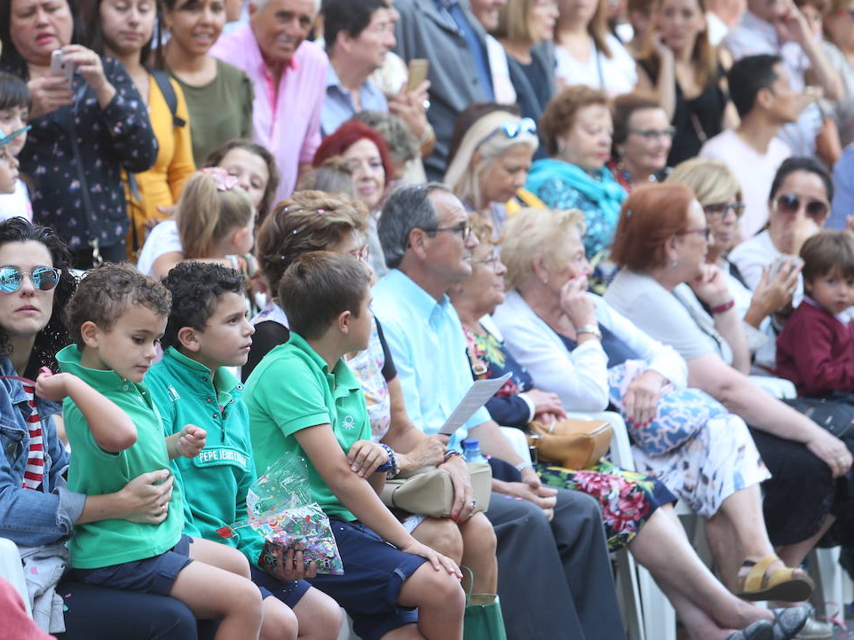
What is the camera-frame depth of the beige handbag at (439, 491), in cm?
893.0
